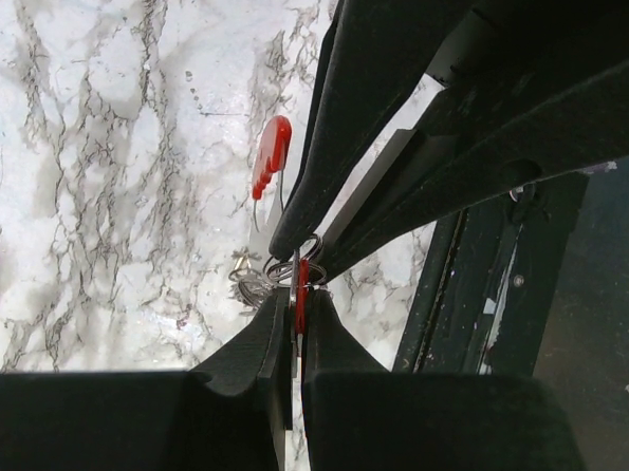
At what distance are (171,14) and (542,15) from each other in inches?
15.18

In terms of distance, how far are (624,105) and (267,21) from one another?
15.50 inches

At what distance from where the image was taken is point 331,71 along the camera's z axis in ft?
0.28

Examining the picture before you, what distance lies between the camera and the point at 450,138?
9.3 cm

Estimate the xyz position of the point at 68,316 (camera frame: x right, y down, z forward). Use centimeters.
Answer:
(-21.5, 7.1, 35.9)

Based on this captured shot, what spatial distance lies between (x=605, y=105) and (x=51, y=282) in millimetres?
406

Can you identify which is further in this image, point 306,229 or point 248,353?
point 306,229

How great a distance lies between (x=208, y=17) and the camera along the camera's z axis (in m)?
0.39

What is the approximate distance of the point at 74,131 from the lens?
0.37 m

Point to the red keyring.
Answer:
(301, 294)

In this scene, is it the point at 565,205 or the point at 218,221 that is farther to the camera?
the point at 565,205

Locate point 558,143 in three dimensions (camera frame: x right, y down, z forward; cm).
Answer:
(4.6, -1.7, 7.7)

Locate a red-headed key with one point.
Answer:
[272,157]

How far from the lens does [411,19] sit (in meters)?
0.07

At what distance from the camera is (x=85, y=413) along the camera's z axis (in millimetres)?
32

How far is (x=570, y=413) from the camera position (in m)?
0.44

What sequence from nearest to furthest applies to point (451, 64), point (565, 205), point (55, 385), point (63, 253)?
point (55, 385), point (451, 64), point (63, 253), point (565, 205)

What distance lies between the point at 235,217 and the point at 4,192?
19.4cm

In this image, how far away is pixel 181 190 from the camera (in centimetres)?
38.0
